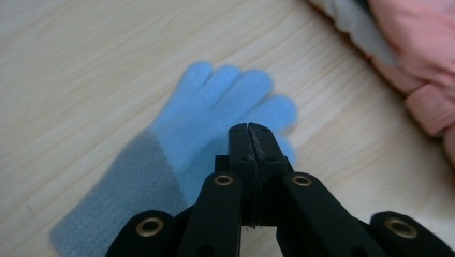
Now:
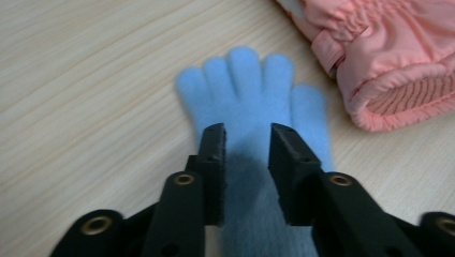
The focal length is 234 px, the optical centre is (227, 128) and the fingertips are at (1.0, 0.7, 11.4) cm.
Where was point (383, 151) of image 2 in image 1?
out of view
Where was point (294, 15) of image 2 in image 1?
[378, 59]
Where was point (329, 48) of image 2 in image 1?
[439, 107]
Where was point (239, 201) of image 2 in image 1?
out of view
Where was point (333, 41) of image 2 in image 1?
[444, 99]
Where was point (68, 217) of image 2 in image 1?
out of view
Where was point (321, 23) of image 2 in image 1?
[426, 75]
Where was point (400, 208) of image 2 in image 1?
out of view
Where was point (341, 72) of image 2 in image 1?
[453, 137]
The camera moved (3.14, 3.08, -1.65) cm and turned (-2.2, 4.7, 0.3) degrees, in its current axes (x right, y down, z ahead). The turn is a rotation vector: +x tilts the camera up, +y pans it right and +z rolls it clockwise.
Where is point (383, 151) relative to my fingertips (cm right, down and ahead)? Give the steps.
In image 1: out of view, so can't triangulate
Depth ≈ 13.5 cm
Right of the camera = (x − centre x) × depth ÷ focal length = (383 − 227) × 13.5 ÷ 234 = 9.0 cm
Down from the camera = (y − centre y) × depth ÷ focal length = (151 − 128) × 13.5 ÷ 234 = 1.3 cm
Offset = (right, down, depth) − fingertips = (9.0, 1.3, 13.5) − (1.0, 0.7, 11.4) = (8.0, 0.6, 2.1) cm
If I closed now, would that point be between the fingertips? no
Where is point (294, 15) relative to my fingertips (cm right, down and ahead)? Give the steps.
In image 1: (378, 59)
Lens distortion: small
Without the rotation = (378, 59) rotated by (2.2, -4.7, -0.3) degrees = (353, 52)
Parallax in x = 353 − 294 = 59 px
Pixels from centre = 353 − 227 = 126 px
Depth = (focal length × move right − pixels from centre × move ahead) ÷ parallax = (234 × 3.14 − 126 × (-1.65)) ÷ 59 = (734.76 − (-207.9)) ÷ 59 = 942.66 ÷ 59 = 16.0 cm
Right of the camera = (x − centre x) × depth ÷ focal length = (294 − 227) × 16.0 ÷ 234 = 4.6 cm
Down from the camera = (y − centre y) × depth ÷ focal length = (15 − 128) × 16.0 ÷ 234 = -7.7 cm
Offset = (right, down, depth) − fingertips = (4.6, -7.7, 16.0) − (1.0, 0.7, 11.4) = (3.6, -8.4, 4.6) cm
If I closed now, would that point be between the fingertips? no
